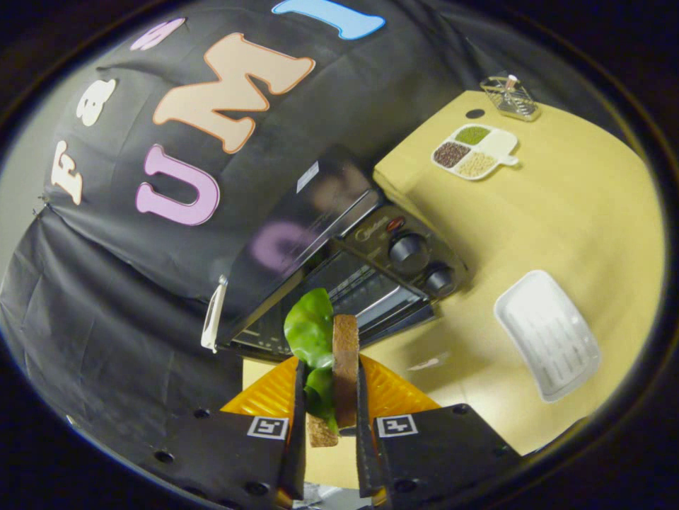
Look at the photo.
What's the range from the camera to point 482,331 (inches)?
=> 9.1 inches
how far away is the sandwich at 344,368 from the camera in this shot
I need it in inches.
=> 4.3 inches
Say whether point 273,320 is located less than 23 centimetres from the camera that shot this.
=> no
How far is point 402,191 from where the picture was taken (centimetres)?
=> 44.9 centimetres
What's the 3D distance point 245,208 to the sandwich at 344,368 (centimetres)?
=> 66.7 centimetres
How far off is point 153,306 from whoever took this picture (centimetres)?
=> 68.9 centimetres
